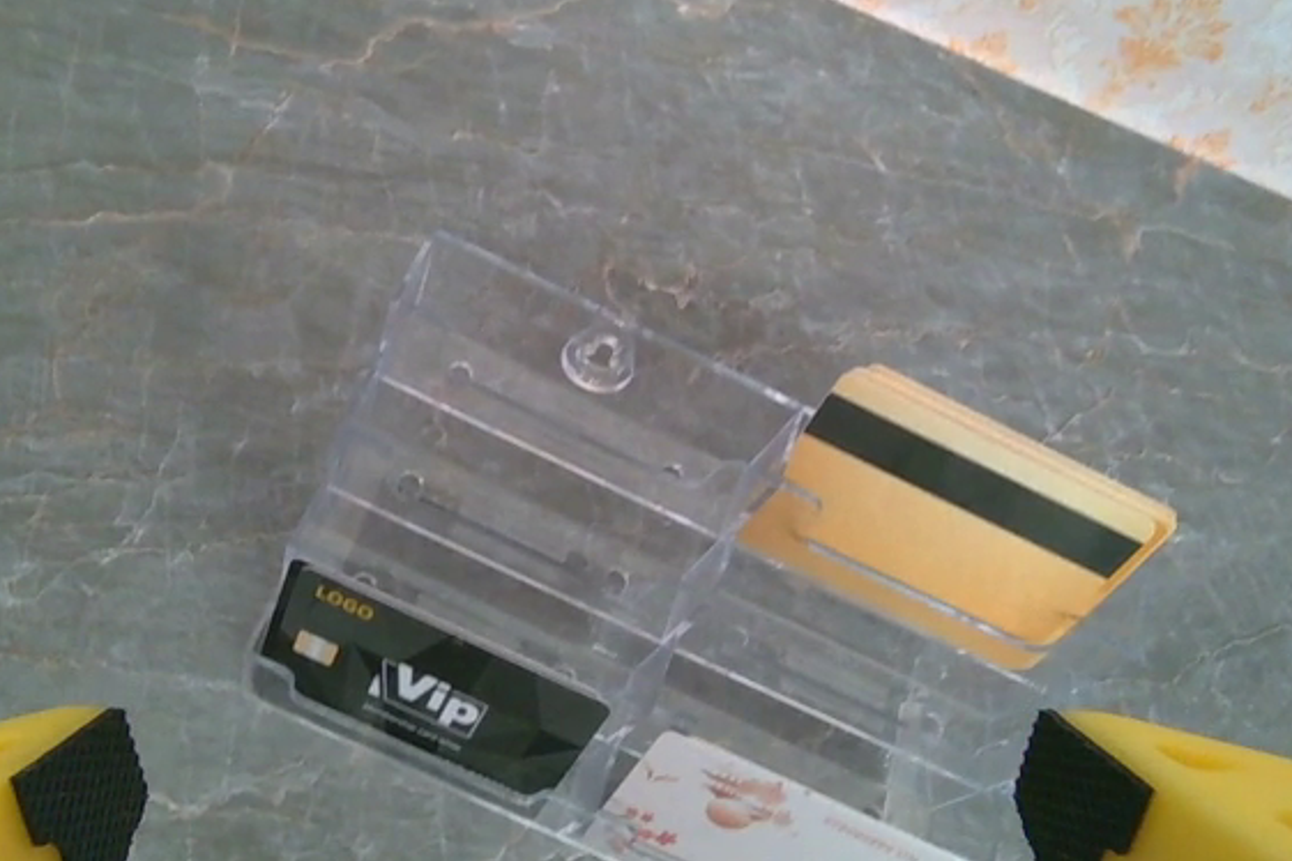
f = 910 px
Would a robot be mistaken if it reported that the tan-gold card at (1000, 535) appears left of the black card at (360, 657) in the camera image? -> Yes.
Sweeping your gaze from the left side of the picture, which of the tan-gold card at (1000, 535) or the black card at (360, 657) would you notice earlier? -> The black card.
